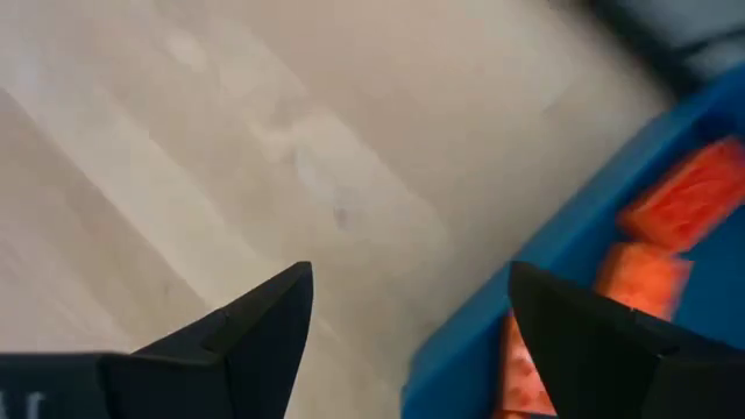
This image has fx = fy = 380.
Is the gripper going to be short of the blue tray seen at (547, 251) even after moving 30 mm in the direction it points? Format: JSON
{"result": true}
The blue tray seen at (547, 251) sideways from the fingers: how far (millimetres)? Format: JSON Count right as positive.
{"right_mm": 69}
